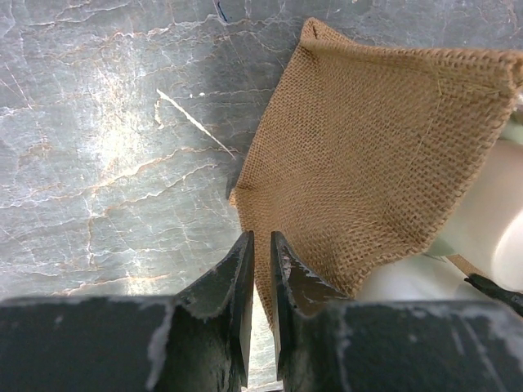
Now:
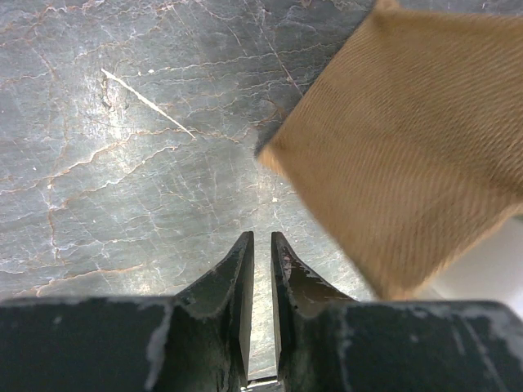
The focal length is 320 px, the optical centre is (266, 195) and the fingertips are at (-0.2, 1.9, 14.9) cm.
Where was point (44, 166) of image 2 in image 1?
[91, 175]
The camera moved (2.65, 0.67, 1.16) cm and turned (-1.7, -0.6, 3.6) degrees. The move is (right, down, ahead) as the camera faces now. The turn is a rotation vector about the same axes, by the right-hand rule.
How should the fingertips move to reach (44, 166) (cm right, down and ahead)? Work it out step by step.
Same point in image 1: (91, 175)
Lens distortion: small
Without the rotation = (91, 175) rotated by (1.7, 0.6, -3.6) degrees = (94, 176)
Disparity in x = 94 - 44 = 50 px
Pixels from centre = 94 - 266 = -172 px
Depth = (focal length * move right - pixels from centre * move ahead) / disparity = (320 * 2.65 - (-172) * 1.16) / 50 = (848 - (-199.52)) / 50 = 1047.52 / 50 = 21.0 cm
Right of the camera: about -14.8 cm
Down from the camera: about -1.9 cm
From the fingertips = (right, down, depth) - fingertips = (-14.8, -1.9, 21.0) - (-0.2, 1.9, 14.9) = (-14.6, -3.8, 6.1) cm
Between the fingers? no
